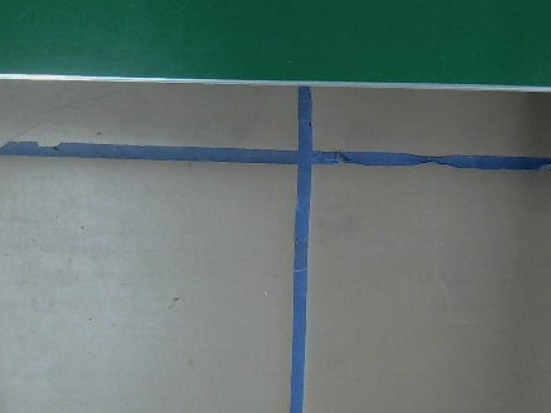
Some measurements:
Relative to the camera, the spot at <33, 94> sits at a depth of 0.441 m.
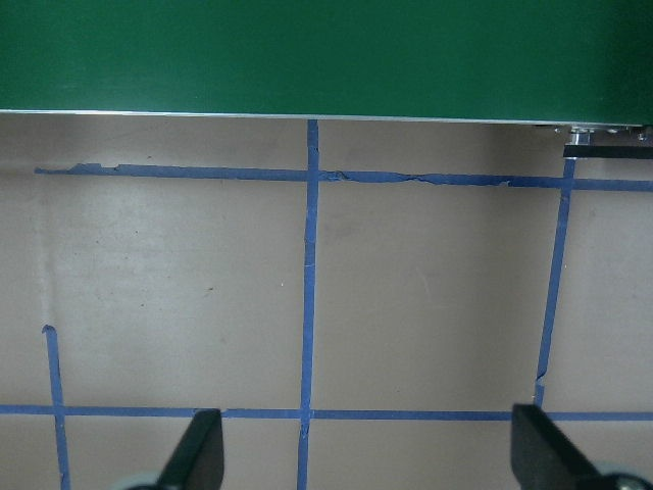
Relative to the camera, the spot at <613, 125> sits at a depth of 0.359 m.
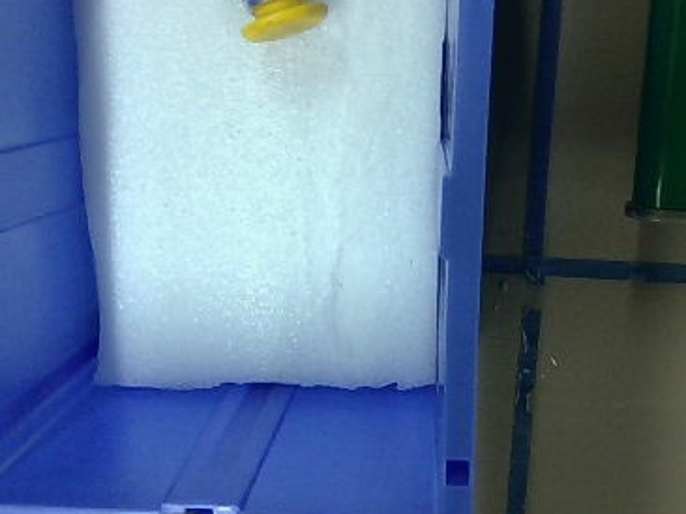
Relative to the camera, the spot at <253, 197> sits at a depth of 0.420 m.
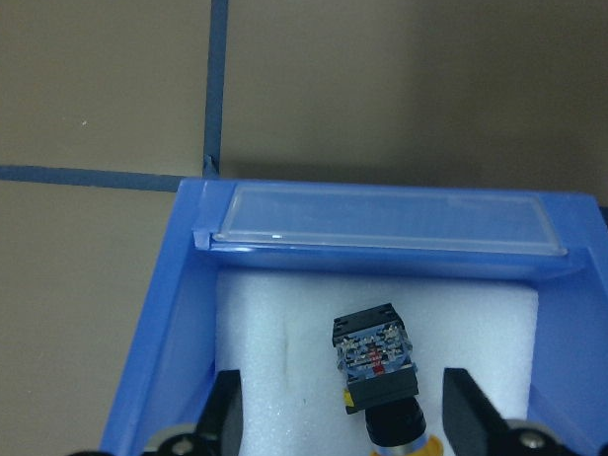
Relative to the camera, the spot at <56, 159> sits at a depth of 0.276 m.
